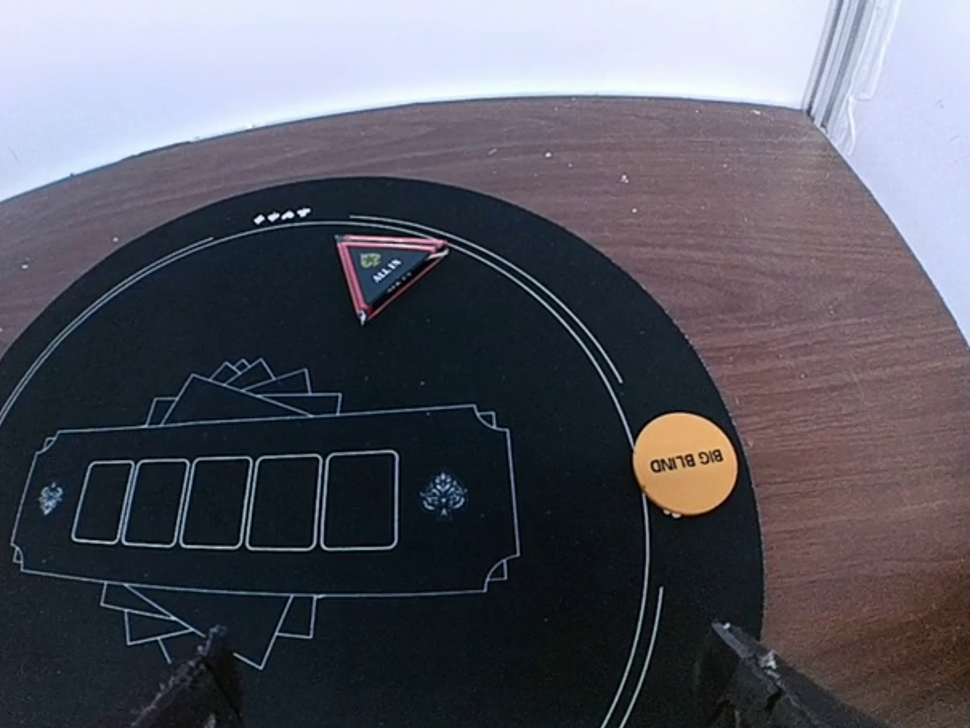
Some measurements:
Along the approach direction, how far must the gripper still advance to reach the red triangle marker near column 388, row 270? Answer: About 23.3 centimeters along the axis.
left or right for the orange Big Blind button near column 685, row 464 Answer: Pretty sure it's right.
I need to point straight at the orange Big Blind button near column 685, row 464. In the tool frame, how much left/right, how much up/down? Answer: Shift 9.4 centimeters to the right and 3.5 centimeters down.
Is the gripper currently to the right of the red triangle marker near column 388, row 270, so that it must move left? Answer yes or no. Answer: yes
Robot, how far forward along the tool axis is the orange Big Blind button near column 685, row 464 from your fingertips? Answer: Estimated 12.7 centimeters.
